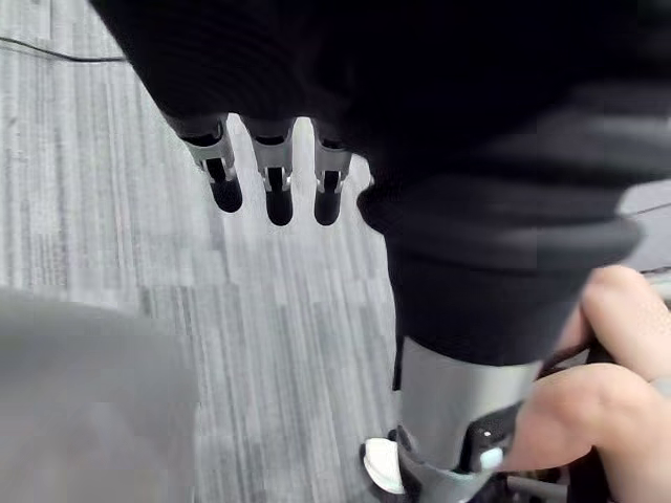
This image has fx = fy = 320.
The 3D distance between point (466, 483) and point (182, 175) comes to 70 centimeters.
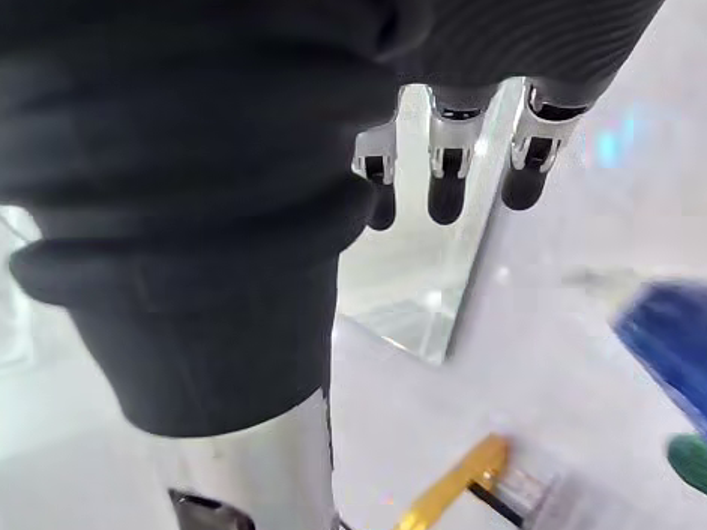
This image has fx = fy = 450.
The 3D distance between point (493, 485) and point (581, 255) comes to 18 centimeters.
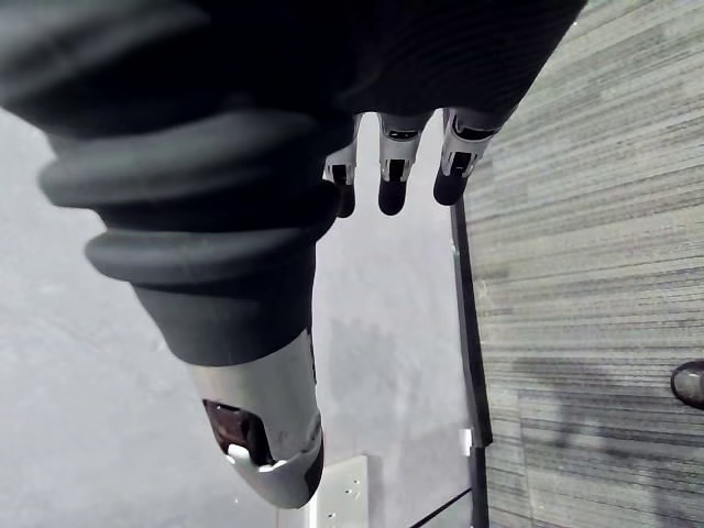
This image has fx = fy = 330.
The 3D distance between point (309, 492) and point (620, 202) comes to 64 centimeters.
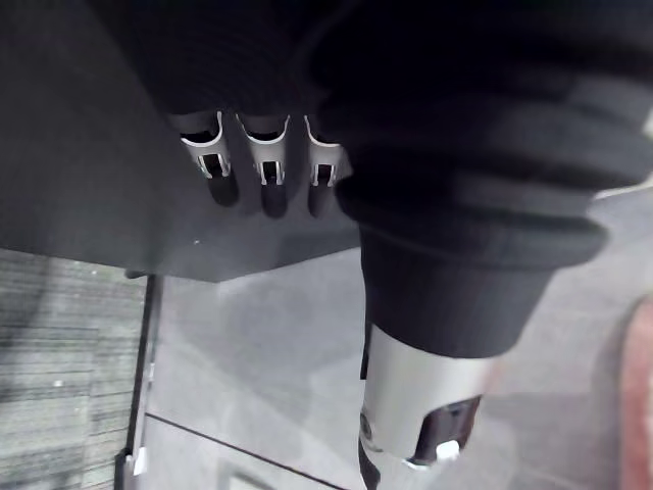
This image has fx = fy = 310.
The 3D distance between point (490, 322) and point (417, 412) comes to 4 centimeters.
